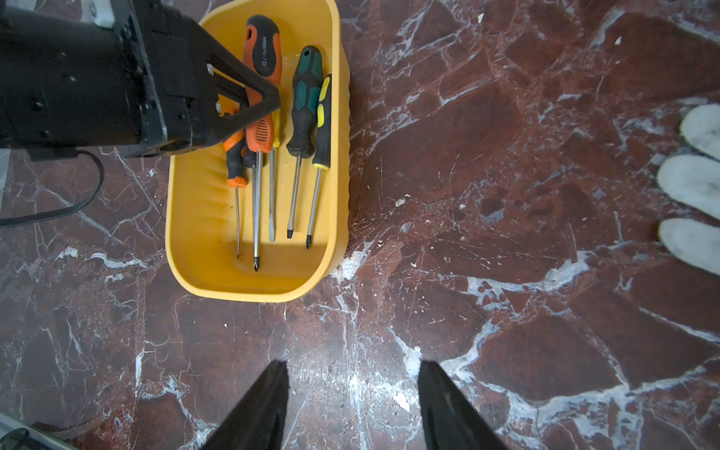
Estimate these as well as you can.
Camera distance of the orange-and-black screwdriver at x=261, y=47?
20 cm.
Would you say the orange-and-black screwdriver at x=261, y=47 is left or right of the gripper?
Left.
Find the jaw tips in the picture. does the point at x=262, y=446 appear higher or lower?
Lower.
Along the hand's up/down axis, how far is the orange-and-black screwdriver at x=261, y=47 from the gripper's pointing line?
Up by 12 cm.
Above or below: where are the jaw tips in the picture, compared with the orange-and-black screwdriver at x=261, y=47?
Below.
